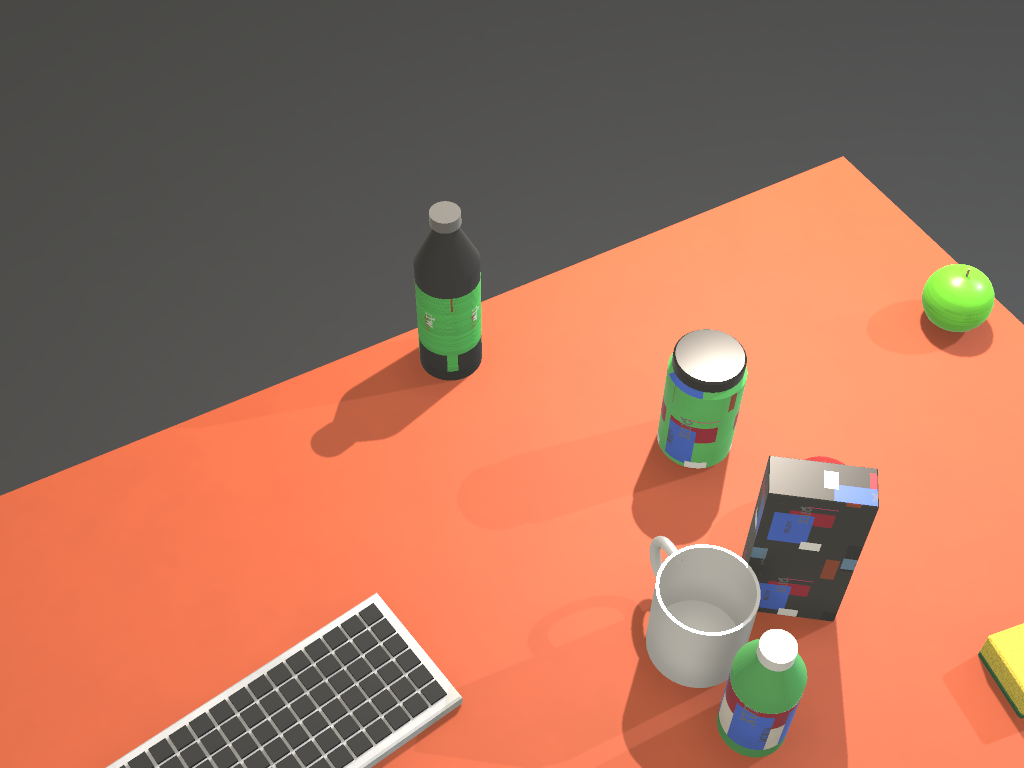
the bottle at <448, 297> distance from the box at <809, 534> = 1.3 ft.
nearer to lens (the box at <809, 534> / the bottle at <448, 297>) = The box.
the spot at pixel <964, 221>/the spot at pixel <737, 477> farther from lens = The spot at pixel <964, 221>.
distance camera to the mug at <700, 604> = 3.9 ft.
